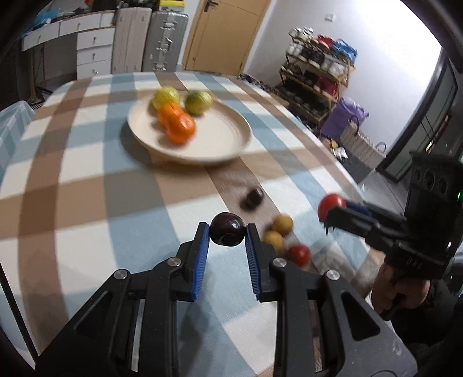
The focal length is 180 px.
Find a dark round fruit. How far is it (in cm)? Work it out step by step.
Location: (227, 229)
Edges: (224, 245), (230, 213)
Apparent span = sqrt((230 - 224)**2 + (245 - 213)**2) = 33 px
Physical span ~ 2.4 cm
Depth = focal length * physical span / apparent span = 180 * 2.4 / 33 = 13.1 cm
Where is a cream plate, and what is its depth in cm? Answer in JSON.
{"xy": [224, 132], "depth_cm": 30.3}
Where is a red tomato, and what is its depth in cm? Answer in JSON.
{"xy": [332, 200], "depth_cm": 15.0}
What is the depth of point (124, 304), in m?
0.06
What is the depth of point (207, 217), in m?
0.19
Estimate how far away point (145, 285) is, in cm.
7.1
